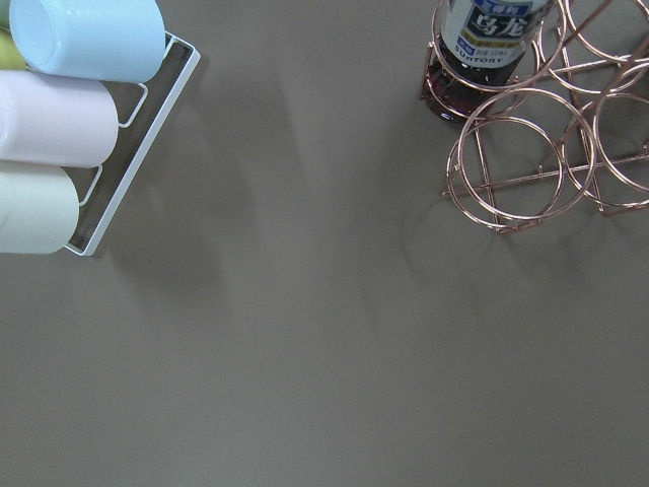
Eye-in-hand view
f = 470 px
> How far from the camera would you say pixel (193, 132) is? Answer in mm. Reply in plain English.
Somewhere near 457 millimeters.
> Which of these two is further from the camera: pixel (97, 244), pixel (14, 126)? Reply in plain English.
Pixel (97, 244) is the farther one.
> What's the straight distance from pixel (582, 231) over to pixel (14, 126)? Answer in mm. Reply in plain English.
Somewhere around 446 millimeters.
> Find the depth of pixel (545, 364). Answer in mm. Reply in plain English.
Its depth is about 407 millimeters.
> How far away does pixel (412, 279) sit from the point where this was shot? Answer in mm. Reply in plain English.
Roughly 425 millimeters.
